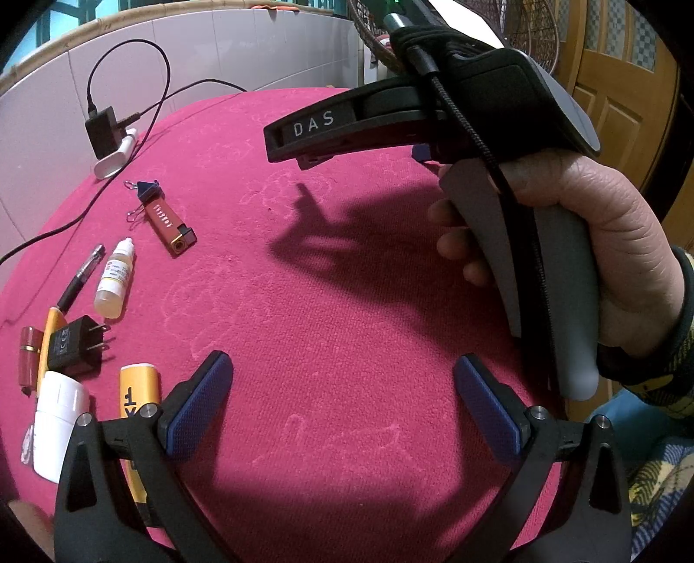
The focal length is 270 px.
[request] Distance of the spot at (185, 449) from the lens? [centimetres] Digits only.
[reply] 6
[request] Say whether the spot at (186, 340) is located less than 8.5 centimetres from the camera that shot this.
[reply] Nope
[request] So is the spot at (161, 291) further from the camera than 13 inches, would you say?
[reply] Nope
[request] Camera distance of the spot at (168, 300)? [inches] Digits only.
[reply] 5
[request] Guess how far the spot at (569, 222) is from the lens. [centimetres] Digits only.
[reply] 7
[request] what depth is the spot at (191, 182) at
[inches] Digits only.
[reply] 8
